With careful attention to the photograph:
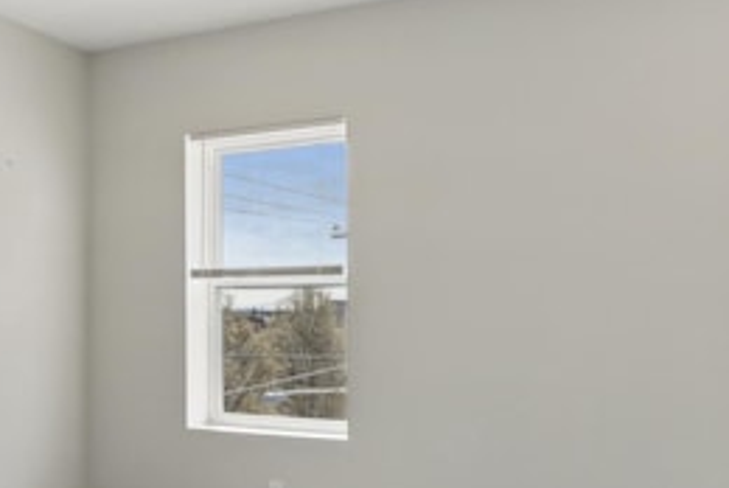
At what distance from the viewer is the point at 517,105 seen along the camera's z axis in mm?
3693

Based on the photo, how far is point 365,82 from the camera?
3.96 metres

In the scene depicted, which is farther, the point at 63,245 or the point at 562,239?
the point at 63,245

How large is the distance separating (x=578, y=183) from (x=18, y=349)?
8.91ft

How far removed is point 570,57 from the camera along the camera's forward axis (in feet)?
11.9

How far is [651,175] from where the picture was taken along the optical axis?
3480 mm

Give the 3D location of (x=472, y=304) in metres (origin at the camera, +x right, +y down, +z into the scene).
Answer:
(0.45, 0.27, 3.69)

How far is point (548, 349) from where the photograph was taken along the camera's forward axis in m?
3.56

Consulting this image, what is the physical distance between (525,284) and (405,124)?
90 centimetres

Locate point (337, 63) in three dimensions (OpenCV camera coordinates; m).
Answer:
(-0.15, -0.83, 4.02)

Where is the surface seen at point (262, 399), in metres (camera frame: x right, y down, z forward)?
(-0.54, 0.81, 4.23)

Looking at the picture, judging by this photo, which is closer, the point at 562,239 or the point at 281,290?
the point at 562,239

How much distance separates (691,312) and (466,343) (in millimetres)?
879

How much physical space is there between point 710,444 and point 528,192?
122 cm

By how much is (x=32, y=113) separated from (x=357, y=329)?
197 centimetres

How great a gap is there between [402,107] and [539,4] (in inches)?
27.4

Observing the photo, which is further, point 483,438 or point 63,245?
point 63,245

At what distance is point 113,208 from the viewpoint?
444cm

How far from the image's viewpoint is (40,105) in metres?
4.20

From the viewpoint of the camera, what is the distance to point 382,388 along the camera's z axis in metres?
3.81

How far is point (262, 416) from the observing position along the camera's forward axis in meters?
4.23
